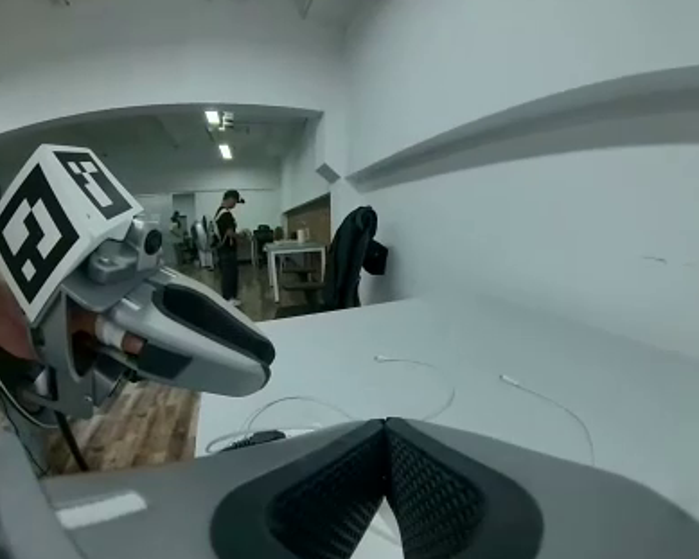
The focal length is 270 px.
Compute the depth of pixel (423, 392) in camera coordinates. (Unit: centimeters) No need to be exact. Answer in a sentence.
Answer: The distance between the lens and pixel (423, 392) is 44 cm.
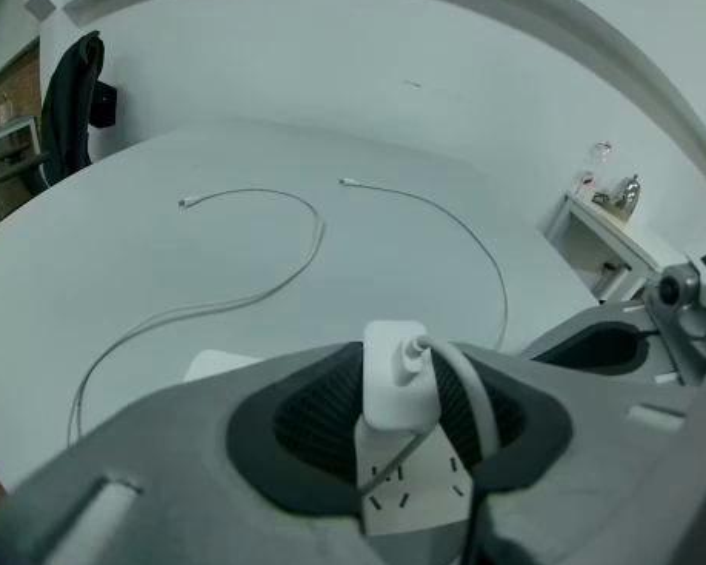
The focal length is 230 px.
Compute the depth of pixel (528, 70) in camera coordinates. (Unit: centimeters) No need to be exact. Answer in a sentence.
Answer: The distance between the lens and pixel (528, 70) is 48 cm.
